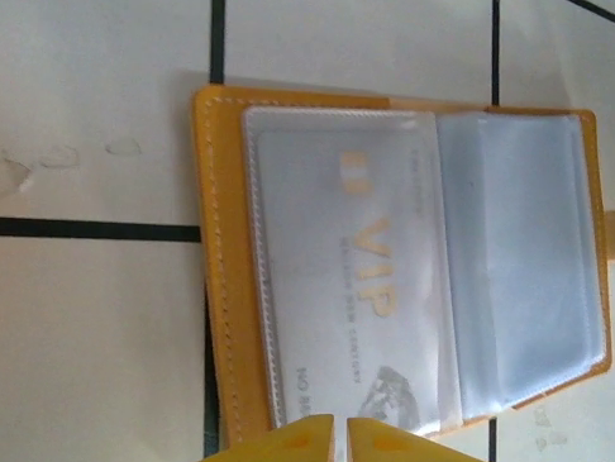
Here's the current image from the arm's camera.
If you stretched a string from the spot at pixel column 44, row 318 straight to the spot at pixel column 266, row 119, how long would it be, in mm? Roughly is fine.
67
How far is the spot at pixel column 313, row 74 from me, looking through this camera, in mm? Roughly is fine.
137
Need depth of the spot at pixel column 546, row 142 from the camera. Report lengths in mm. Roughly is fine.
173
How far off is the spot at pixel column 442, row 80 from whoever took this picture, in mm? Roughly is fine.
161
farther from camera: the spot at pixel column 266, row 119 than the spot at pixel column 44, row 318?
yes
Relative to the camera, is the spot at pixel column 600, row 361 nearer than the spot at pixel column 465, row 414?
no
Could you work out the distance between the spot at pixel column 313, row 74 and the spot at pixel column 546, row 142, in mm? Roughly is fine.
90
